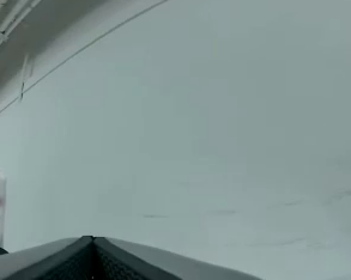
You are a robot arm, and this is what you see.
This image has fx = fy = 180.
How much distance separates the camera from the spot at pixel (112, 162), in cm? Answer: 73.9 centimeters, roughly.
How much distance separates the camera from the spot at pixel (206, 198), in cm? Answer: 60.7 centimeters, roughly.
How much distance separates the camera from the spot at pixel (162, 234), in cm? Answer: 60.1 centimeters, roughly.
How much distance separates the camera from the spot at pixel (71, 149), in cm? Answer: 83.0 centimeters, roughly.
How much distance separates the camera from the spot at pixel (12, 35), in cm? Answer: 176.8 centimeters, roughly.
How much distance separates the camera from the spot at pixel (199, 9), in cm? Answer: 84.3 centimeters, roughly.
